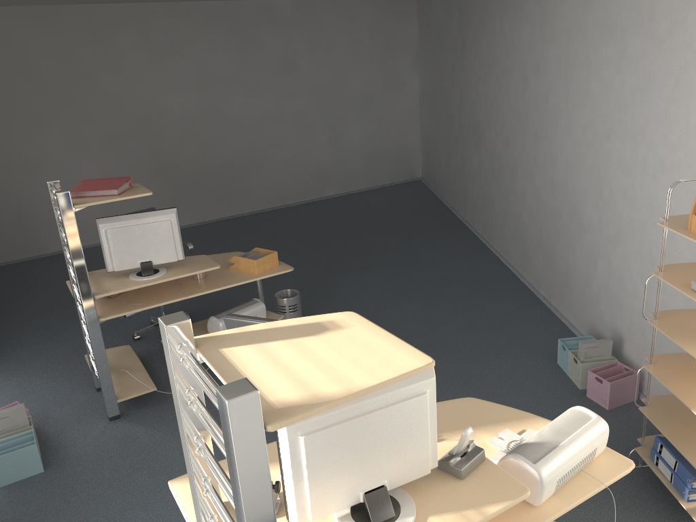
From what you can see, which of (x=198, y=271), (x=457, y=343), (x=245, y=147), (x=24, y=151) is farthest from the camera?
(x=245, y=147)

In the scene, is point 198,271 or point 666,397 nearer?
point 666,397

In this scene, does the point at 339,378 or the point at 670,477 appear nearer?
the point at 339,378

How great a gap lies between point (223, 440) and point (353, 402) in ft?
1.59

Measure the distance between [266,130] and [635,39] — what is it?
20.2ft

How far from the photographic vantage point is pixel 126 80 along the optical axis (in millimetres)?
7795

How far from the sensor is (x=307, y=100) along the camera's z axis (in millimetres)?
9190

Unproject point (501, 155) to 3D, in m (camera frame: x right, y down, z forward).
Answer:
(1.58, -1.09, 6.21)

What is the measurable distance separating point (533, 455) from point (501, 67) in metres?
4.76

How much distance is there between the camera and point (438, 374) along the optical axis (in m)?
4.32

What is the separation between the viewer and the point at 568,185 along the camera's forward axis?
4.68 meters

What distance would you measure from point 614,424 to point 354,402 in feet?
8.33

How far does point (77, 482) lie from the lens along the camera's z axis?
3.46m

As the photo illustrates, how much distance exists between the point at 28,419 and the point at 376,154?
7316 millimetres

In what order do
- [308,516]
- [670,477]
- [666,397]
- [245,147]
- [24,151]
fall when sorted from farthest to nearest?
[245,147]
[24,151]
[666,397]
[670,477]
[308,516]

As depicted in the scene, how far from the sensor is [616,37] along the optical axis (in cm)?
378

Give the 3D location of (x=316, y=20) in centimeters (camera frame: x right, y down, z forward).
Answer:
(-47, -358, 895)

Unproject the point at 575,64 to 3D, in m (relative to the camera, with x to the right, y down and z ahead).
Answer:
(1.65, -1.43, 4.38)

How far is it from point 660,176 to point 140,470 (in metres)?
3.46

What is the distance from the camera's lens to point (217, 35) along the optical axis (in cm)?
826

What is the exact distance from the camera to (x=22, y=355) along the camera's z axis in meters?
5.09

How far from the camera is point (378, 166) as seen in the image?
10.2 m

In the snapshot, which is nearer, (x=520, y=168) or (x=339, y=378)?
(x=339, y=378)
